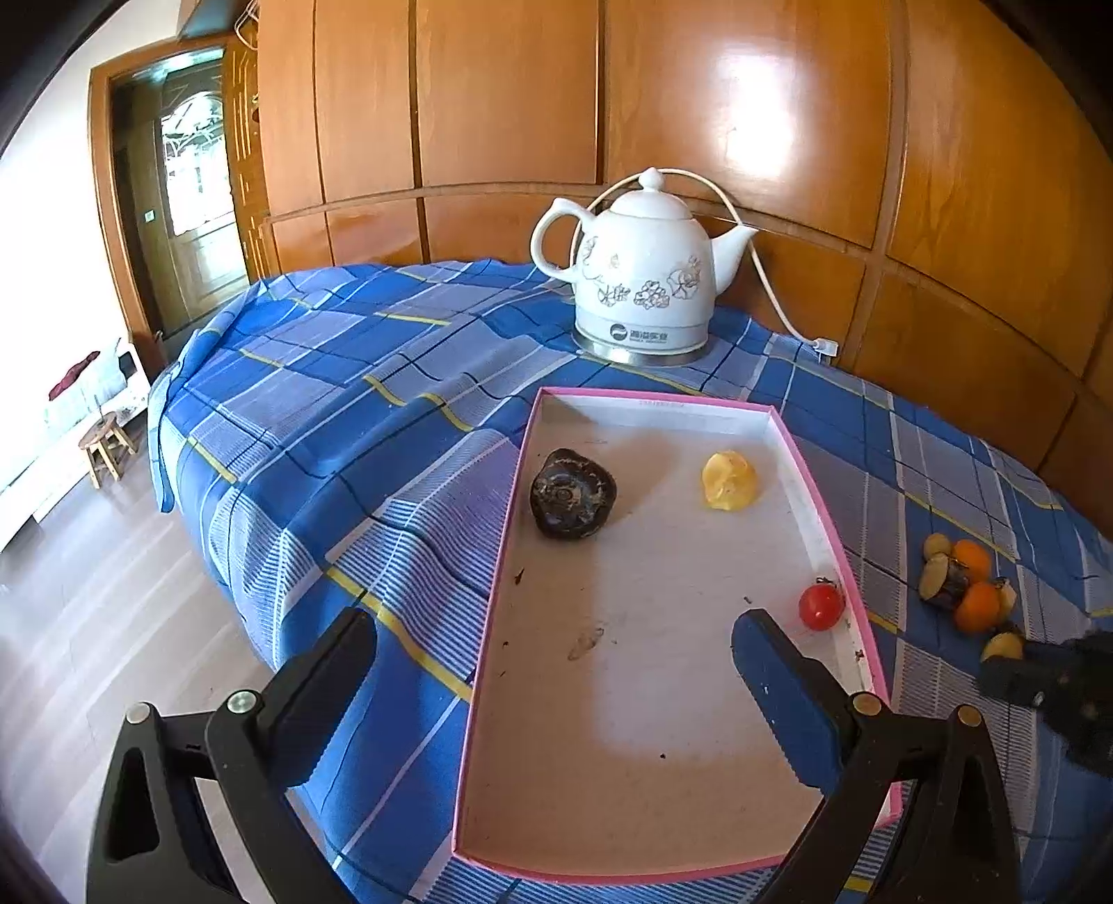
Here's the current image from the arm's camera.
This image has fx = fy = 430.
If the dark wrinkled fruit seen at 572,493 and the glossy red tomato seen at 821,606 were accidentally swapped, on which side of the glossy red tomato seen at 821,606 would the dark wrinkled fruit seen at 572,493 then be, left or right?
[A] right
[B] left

A

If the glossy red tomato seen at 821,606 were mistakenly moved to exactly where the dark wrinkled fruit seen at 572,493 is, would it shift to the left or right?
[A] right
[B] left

B

